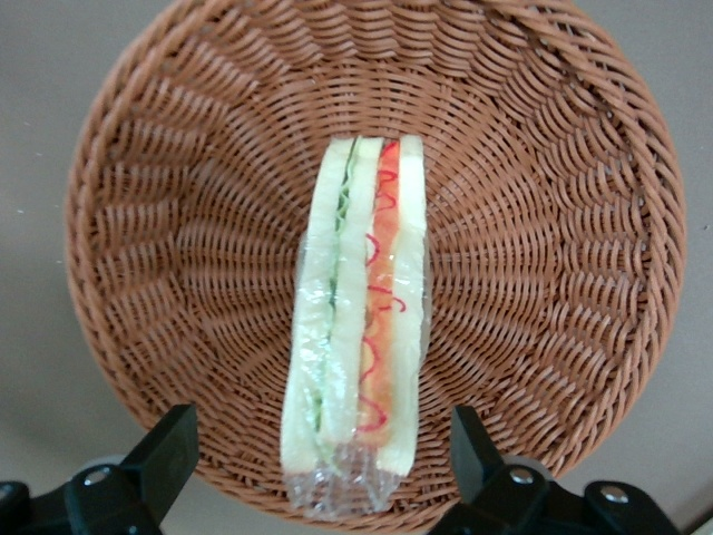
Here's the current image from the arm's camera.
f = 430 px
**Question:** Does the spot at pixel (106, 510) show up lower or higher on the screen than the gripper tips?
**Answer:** Lower.

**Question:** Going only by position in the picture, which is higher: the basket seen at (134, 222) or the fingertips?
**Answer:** The basket seen at (134, 222).

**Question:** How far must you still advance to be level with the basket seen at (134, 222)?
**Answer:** 77 mm.

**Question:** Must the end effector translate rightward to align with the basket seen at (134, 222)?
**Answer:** no

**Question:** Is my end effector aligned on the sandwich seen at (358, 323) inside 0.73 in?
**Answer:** no

